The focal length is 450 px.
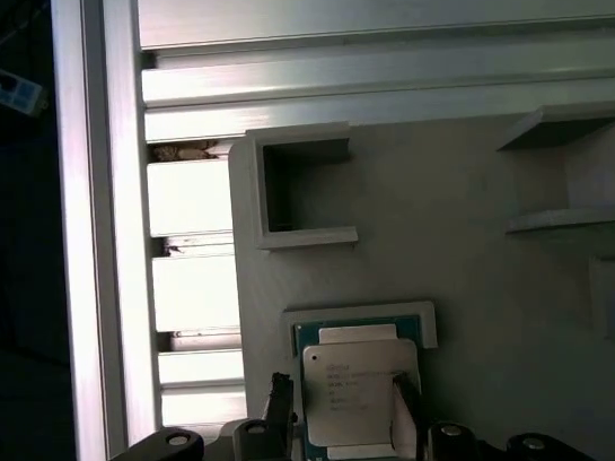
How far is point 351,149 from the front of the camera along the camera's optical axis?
0.181 metres

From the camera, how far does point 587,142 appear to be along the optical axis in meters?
0.160

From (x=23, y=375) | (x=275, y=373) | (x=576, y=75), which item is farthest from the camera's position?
(x=23, y=375)

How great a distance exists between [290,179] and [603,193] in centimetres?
11.5

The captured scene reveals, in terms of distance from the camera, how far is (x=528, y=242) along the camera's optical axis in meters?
0.175

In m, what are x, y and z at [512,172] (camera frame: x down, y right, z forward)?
(-0.023, 0.082, 0.176)

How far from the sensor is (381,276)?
177 millimetres

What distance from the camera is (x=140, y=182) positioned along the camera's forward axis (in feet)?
0.627

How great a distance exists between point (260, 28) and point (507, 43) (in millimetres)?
104

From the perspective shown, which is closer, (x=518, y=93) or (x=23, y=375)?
(x=518, y=93)

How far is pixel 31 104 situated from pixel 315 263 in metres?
1.131

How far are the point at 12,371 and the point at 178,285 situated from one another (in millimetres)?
1091

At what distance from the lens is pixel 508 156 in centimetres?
17.7

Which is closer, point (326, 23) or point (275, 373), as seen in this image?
point (275, 373)

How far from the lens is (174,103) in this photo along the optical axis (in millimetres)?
193

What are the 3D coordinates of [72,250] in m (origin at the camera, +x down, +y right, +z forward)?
(0.008, -0.099, 0.191)

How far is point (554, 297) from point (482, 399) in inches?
1.96

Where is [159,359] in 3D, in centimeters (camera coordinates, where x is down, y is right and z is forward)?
(5.5, -6.2, 18.8)

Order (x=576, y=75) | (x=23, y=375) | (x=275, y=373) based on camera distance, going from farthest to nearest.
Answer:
1. (x=23, y=375)
2. (x=576, y=75)
3. (x=275, y=373)

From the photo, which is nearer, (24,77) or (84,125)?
(84,125)

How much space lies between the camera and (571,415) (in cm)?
17.2

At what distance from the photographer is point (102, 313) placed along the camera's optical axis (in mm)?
190

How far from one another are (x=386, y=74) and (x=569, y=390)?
0.148m
